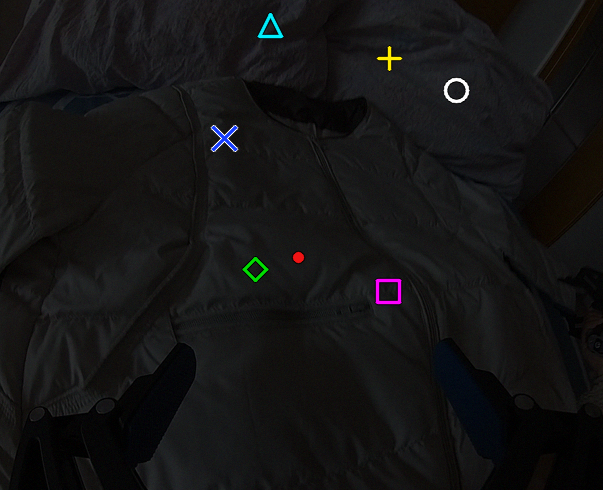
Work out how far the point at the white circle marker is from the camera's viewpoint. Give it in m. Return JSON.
{"answer_m": 0.404}
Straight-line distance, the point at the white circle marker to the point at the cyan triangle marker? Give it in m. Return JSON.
{"answer_m": 0.332}
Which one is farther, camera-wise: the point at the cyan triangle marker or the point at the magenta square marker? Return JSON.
{"answer": "point at the cyan triangle marker"}
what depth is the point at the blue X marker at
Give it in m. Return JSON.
{"answer_m": 0.283}
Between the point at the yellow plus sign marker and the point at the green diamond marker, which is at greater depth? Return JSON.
{"answer": "point at the yellow plus sign marker"}
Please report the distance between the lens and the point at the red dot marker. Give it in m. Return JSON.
{"answer_m": 0.180}
